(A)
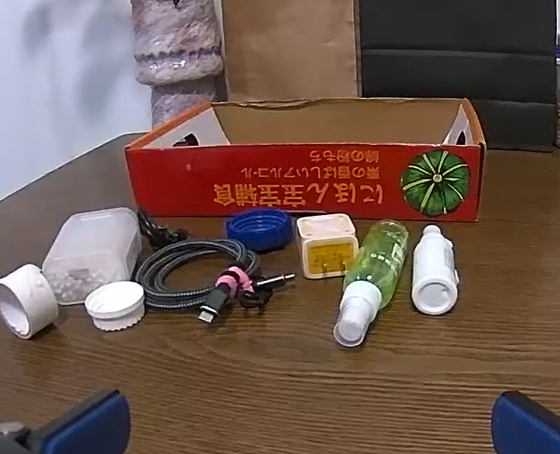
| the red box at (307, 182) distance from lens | 48.9 cm |
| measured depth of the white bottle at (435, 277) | 33.2 cm |
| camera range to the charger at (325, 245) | 38.8 cm |
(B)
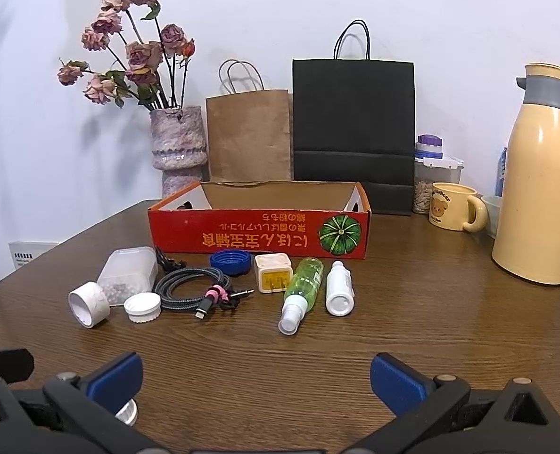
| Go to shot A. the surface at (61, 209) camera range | 60.7 cm |
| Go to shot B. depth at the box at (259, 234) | 50.0 cm |
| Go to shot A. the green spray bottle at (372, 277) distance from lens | 34.2 cm |
